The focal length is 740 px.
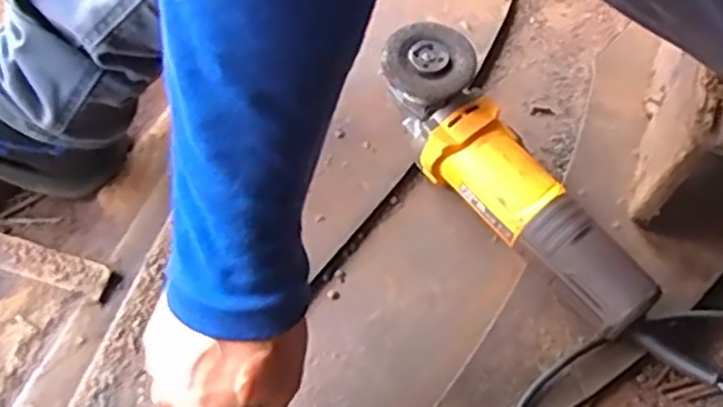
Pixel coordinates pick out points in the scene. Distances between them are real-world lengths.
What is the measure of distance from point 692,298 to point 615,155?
0.14m

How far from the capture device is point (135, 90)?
0.54m

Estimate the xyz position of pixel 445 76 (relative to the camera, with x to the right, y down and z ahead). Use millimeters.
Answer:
(63, -95, 553)

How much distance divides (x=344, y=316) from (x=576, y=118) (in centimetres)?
27.9

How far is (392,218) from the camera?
0.60 m

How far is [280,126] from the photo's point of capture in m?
0.35

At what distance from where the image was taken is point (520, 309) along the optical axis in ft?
1.84

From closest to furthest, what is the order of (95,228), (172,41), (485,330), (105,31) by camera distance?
(172,41), (105,31), (485,330), (95,228)

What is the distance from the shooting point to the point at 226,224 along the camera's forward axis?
367 mm

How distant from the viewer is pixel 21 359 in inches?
21.51

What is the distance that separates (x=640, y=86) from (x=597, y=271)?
23.9cm

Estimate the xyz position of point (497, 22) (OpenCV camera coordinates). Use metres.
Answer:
(0.128, -0.170, 0.692)

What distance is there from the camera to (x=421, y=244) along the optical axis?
1.955 feet

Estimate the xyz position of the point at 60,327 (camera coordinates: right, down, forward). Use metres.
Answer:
(-0.221, 0.092, 0.557)

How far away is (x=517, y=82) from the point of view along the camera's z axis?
676 millimetres

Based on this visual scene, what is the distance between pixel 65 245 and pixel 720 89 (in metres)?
0.51

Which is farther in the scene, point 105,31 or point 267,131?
point 105,31

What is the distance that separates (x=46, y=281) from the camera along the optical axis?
0.58m

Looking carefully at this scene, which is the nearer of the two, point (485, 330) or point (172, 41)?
point (172, 41)

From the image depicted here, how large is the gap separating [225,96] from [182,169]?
5.0 cm

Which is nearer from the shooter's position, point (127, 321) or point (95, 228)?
point (127, 321)

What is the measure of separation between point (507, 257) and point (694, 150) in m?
0.17

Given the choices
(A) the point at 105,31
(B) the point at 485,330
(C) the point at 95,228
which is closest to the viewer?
(A) the point at 105,31
